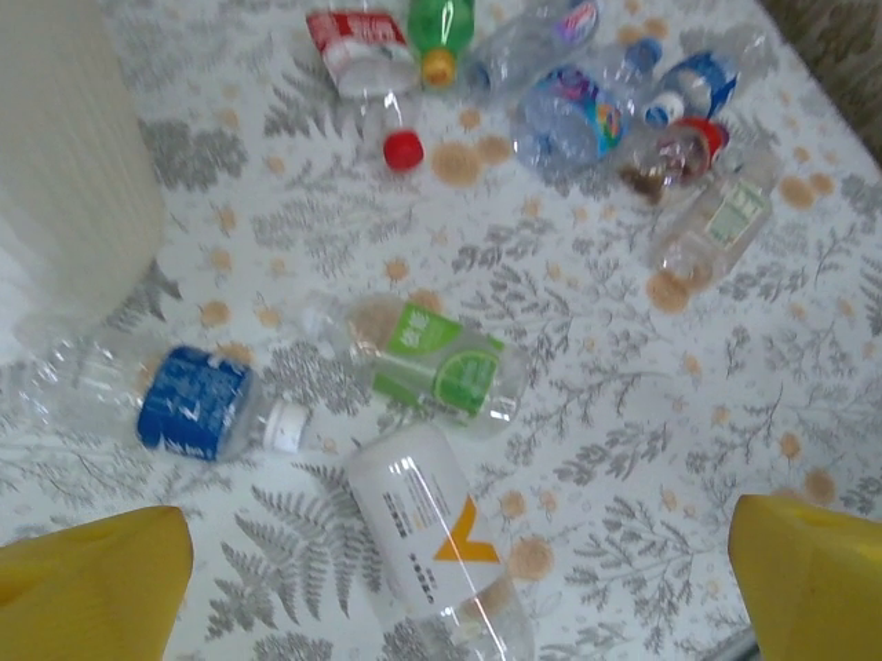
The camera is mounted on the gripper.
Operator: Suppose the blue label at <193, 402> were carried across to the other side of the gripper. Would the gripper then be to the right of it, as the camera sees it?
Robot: no
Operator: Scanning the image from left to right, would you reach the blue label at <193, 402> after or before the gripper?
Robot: before
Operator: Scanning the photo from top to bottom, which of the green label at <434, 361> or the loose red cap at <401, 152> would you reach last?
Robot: the green label
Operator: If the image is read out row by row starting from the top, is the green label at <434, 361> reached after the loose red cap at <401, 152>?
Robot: yes
